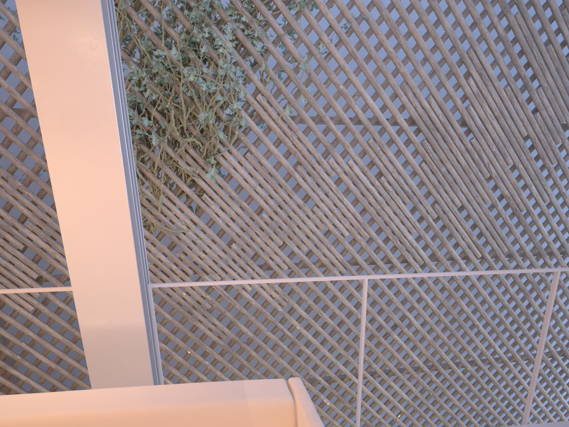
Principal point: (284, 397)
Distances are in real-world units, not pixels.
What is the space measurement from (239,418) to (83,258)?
1.78ft

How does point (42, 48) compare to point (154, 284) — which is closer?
point (42, 48)

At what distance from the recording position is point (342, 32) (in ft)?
7.62

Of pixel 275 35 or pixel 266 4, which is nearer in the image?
pixel 266 4

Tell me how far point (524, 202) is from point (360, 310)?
163 cm

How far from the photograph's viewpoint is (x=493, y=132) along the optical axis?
2714mm

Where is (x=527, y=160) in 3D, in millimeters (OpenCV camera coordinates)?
(1519, -1480, 2856)

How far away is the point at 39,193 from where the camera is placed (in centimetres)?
231

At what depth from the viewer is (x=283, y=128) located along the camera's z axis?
242 cm

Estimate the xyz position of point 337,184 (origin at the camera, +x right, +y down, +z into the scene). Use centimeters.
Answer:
(31, -124, 266)

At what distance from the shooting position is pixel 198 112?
7.54 ft

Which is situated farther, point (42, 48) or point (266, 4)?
point (266, 4)

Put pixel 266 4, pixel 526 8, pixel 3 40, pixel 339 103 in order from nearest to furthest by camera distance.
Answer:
pixel 3 40 < pixel 266 4 < pixel 526 8 < pixel 339 103

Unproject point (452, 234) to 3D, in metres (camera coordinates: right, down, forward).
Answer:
(1.07, -1.04, 2.91)

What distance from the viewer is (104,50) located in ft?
2.87

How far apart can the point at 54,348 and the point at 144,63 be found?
1497 mm

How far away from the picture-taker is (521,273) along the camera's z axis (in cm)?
322

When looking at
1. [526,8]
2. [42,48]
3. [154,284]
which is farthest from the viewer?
[526,8]

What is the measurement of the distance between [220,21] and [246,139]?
0.52 meters

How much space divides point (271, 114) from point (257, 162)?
24 centimetres

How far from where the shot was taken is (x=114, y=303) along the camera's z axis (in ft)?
3.47

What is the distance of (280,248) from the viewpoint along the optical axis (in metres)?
2.72

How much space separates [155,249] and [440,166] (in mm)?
1741
